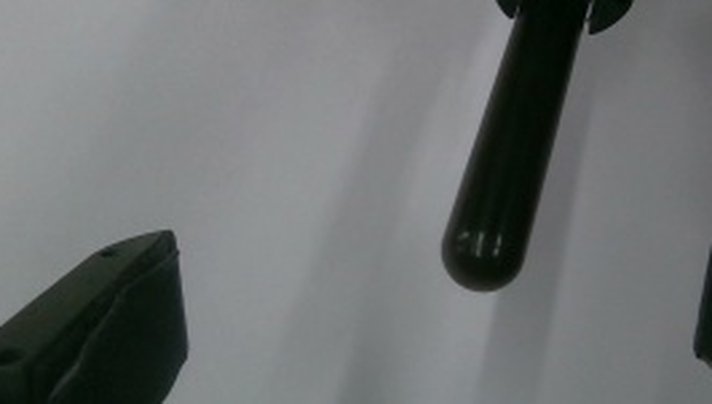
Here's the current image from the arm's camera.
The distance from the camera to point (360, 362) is 17.2 cm.
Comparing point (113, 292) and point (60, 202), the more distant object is point (60, 202).
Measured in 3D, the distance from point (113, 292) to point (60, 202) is 14.6 cm.
